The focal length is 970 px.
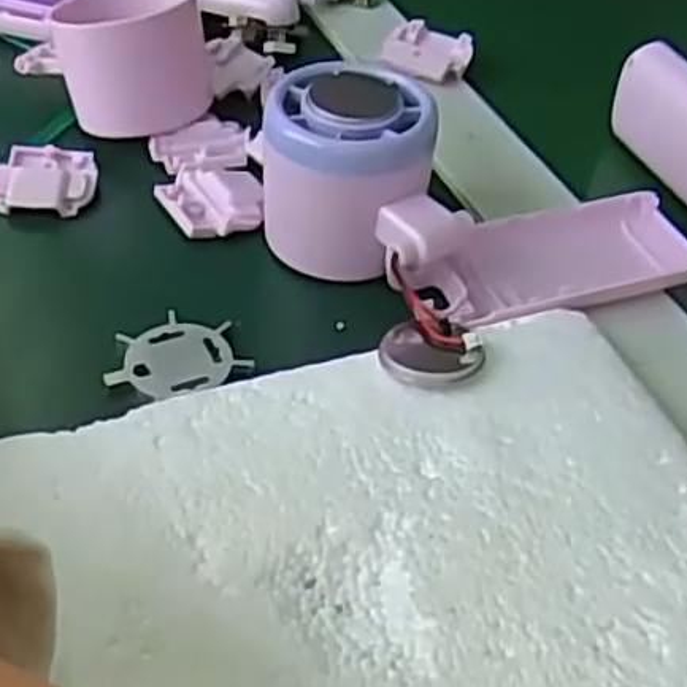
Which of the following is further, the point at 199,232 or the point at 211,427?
the point at 199,232

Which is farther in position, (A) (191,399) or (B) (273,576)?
(A) (191,399)

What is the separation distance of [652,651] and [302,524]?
0.286 feet

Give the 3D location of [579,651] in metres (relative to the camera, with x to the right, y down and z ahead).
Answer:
(0.054, 0.071, 0.224)

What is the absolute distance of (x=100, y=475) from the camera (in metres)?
0.248

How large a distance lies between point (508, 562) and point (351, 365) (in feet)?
0.252

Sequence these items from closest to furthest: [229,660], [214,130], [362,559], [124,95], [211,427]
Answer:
[229,660]
[362,559]
[211,427]
[214,130]
[124,95]

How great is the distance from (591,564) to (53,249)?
0.224 metres

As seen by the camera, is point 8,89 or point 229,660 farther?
point 8,89

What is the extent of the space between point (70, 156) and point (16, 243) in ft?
0.126

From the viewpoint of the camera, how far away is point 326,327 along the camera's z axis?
32.0 cm

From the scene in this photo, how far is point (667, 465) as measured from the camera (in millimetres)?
264

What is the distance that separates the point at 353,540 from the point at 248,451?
0.038 m

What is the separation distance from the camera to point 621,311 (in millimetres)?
327

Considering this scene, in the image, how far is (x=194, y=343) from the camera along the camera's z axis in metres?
0.302

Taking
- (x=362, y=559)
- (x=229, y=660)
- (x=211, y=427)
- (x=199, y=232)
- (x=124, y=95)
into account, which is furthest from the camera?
(x=124, y=95)

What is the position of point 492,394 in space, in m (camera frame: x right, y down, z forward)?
(0.042, 0.014, 0.277)

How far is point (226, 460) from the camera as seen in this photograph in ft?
0.841

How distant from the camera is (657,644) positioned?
0.226 metres

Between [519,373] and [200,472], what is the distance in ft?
0.320

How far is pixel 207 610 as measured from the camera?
225mm

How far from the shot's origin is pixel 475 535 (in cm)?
24.4

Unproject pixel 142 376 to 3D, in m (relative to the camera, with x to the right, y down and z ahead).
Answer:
(-0.060, 0.010, 0.289)
